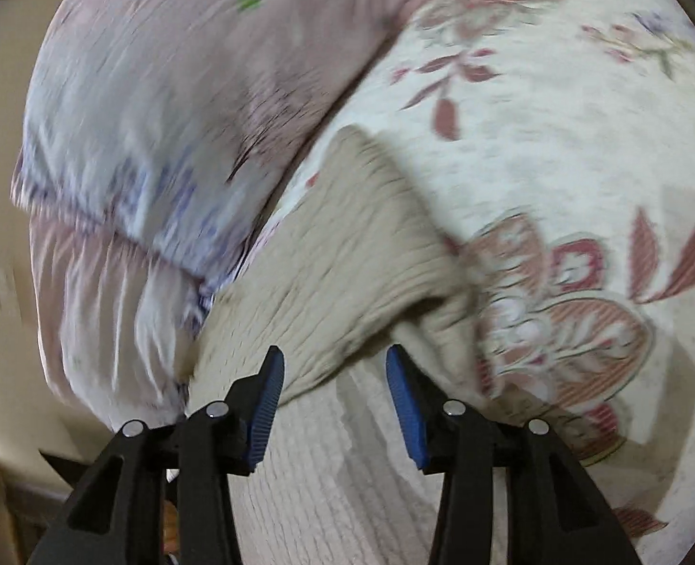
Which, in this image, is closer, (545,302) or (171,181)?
(545,302)

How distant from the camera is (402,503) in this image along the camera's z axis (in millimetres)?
110

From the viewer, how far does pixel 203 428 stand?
67 mm

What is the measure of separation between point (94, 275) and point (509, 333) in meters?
0.442

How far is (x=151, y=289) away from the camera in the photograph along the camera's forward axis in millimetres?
326

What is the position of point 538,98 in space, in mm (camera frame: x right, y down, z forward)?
(98, -93, 104)

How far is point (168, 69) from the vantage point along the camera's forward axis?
0.173m

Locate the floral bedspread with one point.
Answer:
(552, 128)

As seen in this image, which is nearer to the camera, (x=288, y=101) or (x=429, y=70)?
(x=429, y=70)

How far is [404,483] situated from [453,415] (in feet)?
0.230

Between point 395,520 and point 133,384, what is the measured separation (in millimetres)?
439

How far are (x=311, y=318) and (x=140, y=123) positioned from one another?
24.6 centimetres

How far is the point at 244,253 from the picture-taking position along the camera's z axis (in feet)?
1.115

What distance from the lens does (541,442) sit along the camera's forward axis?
5.9 centimetres

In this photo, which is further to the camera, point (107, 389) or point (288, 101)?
point (107, 389)

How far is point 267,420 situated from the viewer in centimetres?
8.9

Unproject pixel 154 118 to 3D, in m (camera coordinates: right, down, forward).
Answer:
(-0.178, -0.154, 0.199)

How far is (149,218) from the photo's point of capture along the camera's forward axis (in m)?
0.270
